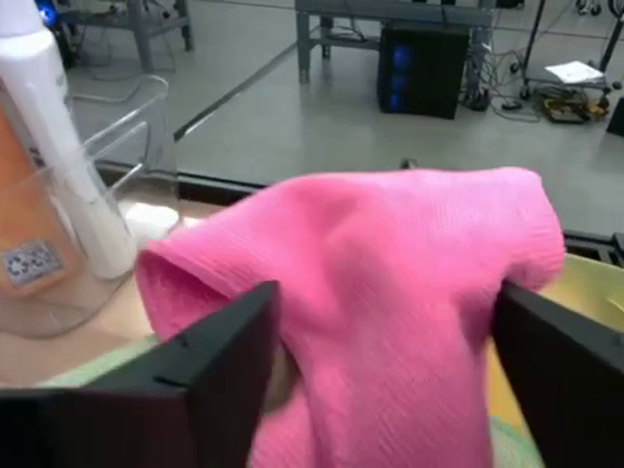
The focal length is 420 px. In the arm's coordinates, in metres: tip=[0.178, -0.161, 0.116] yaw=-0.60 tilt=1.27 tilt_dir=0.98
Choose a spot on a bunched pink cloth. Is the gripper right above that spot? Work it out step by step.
Bunched pink cloth: pixel (368, 272)
Where the gripper would land: (393, 301)
Gap right in the picture ~ -0.006 m
Gap up in the picture ~ 0.000 m
Picture right, in the arm's axes = (cos(yaw), sin(yaw)) = (cos(-0.60), sin(-0.60)) = (0.825, -0.565)
Picture up, in the arm's axes = (-sin(yaw), cos(yaw)) = (0.565, 0.825)
Move = gap right * picture right + gap up * picture up = -0.006 * (0.825, -0.565) + 0.000 * (0.565, 0.825) = (-0.005, 0.003) m
New position = tip + move = (0.178, -0.161) + (-0.005, 0.003) = (0.173, -0.158) m
Distance to move = sqrt((-0.005)**2 + 0.003**2) = 0.006 m
Lined up (within 0.02 m)? 0.006 < 0.02, so yes
